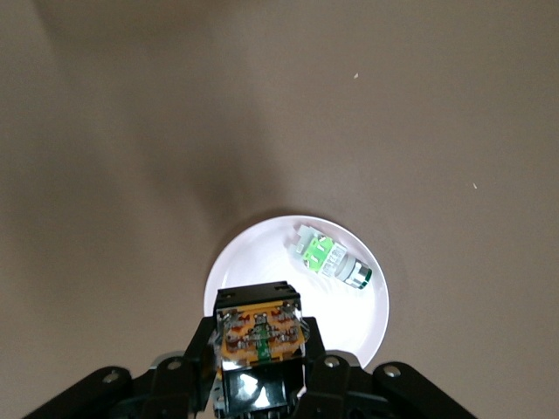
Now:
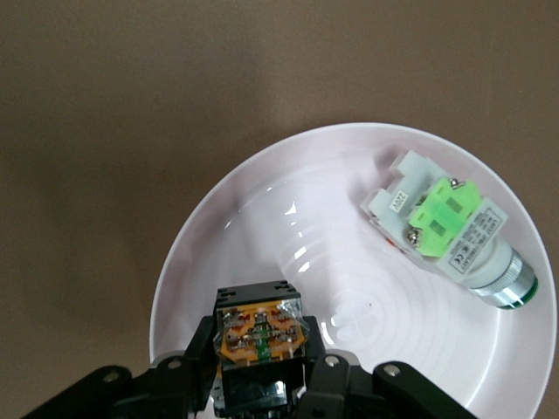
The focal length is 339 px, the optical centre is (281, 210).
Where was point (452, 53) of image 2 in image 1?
[328, 172]
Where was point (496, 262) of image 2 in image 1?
[347, 267]
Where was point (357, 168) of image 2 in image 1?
[286, 233]
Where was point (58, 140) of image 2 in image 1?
[162, 235]
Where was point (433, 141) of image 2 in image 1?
[316, 219]
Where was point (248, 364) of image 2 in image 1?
moved
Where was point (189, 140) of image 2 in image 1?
[213, 229]
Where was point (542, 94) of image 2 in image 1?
[378, 183]
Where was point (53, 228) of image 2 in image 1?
[164, 271]
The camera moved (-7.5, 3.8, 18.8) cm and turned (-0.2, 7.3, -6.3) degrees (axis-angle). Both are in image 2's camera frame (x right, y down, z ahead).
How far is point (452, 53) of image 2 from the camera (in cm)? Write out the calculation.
In image 1: (328, 172)
Lens distortion: small
Corrected for the turn = (328, 172) rotated by (0.2, -7.3, 6.3) degrees = (289, 174)
Parallax in x = 289 - 452 = -163 px
Pixels from centre = 289 - 281 = 8 px
Depth = (focal length * move right - pixels from centre * move ahead) / parallax = (339 * (-7.5) - 8 * 18.8) / (-163) = (-2542.5 - 150.4) / (-163) = -2692.9 / (-163) = 16.5 cm
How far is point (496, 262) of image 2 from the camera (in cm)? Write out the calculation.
In image 1: (347, 267)
Lens distortion: small
Corrected for the turn = (347, 267) rotated by (0.2, -7.3, 6.3) degrees = (297, 269)
Parallax in x = 297 - 496 = -199 px
Pixels from centre = 297 - 281 = 16 px
Depth = (focal length * move right - pixels from centre * move ahead) / parallax = (339 * (-7.5) - 16 * 18.8) / (-199) = (-2542.5 - 300.8) / (-199) = -2843.3 / (-199) = 14.3 cm
